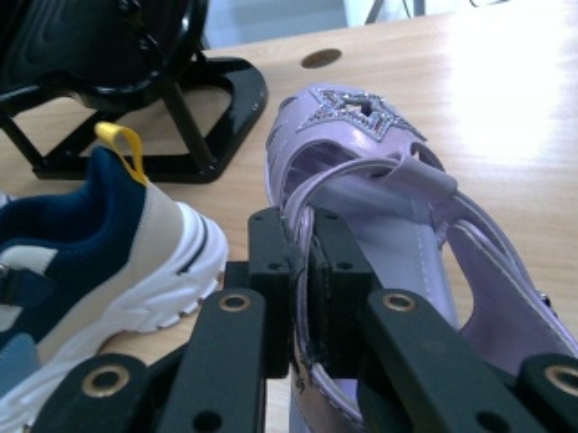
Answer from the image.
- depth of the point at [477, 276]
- 11.7 cm
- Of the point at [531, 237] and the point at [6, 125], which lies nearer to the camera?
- the point at [531, 237]
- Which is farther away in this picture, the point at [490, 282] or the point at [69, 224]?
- the point at [69, 224]
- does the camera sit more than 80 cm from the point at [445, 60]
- no
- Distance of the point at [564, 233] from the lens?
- 22.5 cm
